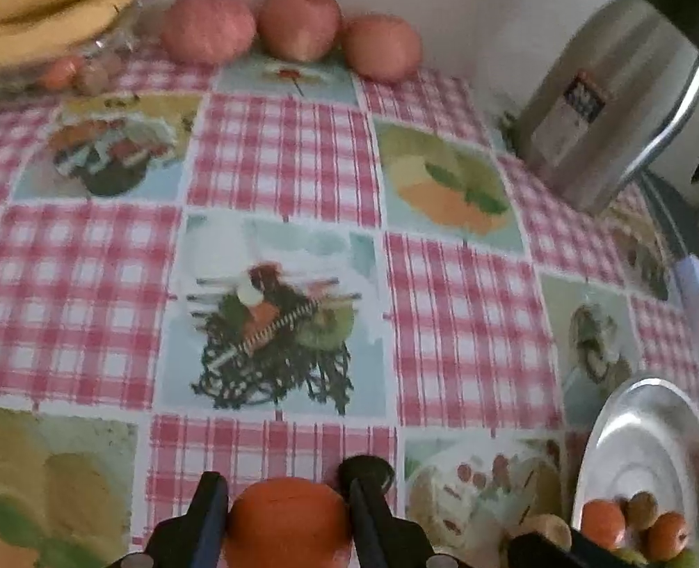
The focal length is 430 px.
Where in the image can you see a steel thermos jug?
(624, 97)

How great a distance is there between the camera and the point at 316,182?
10.84 inches

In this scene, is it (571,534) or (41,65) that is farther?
(41,65)

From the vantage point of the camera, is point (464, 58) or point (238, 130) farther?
point (464, 58)

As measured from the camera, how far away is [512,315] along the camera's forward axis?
0.895ft

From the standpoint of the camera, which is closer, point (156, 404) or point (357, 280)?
point (156, 404)

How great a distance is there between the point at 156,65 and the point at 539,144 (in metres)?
0.343

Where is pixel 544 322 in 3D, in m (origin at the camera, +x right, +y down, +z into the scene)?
(0.138, 0.021, 0.280)

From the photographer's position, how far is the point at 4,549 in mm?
119

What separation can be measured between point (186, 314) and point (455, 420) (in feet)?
0.509

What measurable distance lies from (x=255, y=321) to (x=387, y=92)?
10.28 inches

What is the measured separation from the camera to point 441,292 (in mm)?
262

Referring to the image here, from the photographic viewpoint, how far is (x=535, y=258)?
30.8cm

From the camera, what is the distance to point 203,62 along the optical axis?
31.1 cm

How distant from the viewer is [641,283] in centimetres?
35.5

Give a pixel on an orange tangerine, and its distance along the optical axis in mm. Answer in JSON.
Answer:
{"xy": [287, 546], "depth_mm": 96}

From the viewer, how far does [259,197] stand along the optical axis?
0.257m

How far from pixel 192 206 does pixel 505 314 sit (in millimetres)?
208

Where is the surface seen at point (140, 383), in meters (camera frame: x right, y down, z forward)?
(-0.100, 0.045, 0.182)
